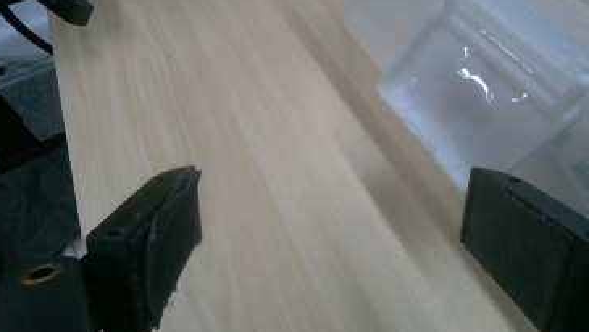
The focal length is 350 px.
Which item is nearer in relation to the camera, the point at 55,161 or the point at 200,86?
the point at 200,86

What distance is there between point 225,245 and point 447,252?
0.116m

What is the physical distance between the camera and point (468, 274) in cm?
17.2

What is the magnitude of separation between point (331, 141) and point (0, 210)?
292 millimetres

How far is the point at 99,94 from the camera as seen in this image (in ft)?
0.829

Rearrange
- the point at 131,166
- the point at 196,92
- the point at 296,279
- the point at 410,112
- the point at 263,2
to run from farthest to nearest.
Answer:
1. the point at 263,2
2. the point at 196,92
3. the point at 131,166
4. the point at 296,279
5. the point at 410,112

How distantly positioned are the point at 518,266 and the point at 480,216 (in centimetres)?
1.6

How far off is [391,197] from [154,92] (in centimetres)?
17.6

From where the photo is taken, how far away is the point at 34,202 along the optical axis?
30.1cm

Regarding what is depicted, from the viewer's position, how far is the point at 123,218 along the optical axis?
0.072 metres

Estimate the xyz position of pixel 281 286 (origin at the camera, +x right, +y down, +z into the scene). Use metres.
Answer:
(-0.006, 0.061, 0.178)

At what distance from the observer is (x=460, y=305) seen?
0.166m

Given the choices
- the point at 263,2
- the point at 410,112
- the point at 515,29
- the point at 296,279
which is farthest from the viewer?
the point at 263,2

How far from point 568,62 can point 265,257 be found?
15.1 cm

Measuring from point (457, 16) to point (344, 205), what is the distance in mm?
107

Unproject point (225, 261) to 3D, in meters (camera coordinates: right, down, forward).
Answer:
(-0.037, 0.051, 0.187)

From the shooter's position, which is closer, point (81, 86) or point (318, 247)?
point (318, 247)

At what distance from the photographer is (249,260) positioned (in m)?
0.186

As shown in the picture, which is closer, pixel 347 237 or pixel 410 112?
pixel 410 112

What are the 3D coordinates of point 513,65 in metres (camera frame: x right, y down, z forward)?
(0.075, -0.035, 0.118)

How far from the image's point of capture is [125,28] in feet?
0.936

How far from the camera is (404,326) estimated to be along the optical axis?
0.538ft

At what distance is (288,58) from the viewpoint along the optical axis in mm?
251
